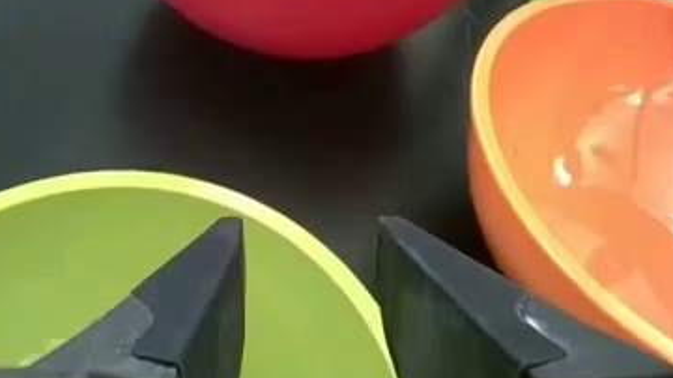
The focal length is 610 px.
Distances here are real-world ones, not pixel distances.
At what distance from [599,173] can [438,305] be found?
29.1 cm

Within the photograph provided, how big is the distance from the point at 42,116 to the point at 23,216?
12.5 centimetres

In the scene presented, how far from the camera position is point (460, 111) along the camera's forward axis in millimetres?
380

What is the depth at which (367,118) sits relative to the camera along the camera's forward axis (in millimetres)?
357

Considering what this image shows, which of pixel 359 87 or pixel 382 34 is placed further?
pixel 359 87

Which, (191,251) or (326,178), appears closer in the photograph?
(191,251)

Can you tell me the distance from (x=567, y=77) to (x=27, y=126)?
0.28 metres

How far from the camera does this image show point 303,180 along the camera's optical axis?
32.1 cm

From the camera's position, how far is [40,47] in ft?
1.08

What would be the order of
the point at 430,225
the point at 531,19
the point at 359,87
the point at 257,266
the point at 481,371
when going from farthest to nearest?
the point at 359,87 > the point at 430,225 > the point at 531,19 > the point at 257,266 > the point at 481,371

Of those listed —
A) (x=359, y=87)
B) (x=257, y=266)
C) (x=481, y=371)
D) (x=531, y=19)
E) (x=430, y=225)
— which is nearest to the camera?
(x=481, y=371)

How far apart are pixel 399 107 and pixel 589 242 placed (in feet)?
0.41

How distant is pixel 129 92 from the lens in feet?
1.07

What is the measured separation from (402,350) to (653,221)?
0.29 meters

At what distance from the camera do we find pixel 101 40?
0.34 meters

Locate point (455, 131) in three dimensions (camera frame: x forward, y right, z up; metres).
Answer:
(0.368, 0.068, 0.034)

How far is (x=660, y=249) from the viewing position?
334mm

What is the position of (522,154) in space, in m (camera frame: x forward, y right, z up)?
(0.320, 0.092, 0.018)

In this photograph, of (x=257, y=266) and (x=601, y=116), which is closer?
(x=257, y=266)

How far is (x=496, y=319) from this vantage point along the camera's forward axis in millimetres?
72

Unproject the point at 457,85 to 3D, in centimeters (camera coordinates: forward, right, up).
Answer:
(39.3, 7.5, 6.6)

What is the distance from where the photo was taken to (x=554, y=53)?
31.5 centimetres

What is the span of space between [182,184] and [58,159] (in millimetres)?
115
